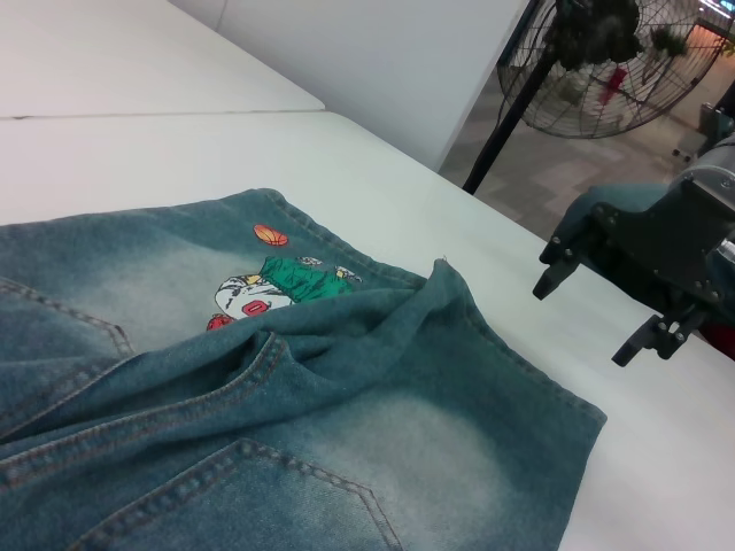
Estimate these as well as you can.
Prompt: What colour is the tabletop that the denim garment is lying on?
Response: White

Prompt: Checking: how far is point column 265, row 491 from my camera right now? Answer in cm. Just the number.
Response: 31.0

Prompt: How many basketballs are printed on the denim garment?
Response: There is one basketball printed on it.

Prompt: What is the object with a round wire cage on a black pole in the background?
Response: A fan

Prompt: Find the difference in distance from the camera, the black floor fan seen at column 609, row 57 versus point column 71, row 31. Answer in cm. Just the number.
Response: 98.8

Prompt: Assess if the shorts seen at column 229, row 459 is at a larger distance from the camera than point column 226, row 102. (yes/no)
Response: No.

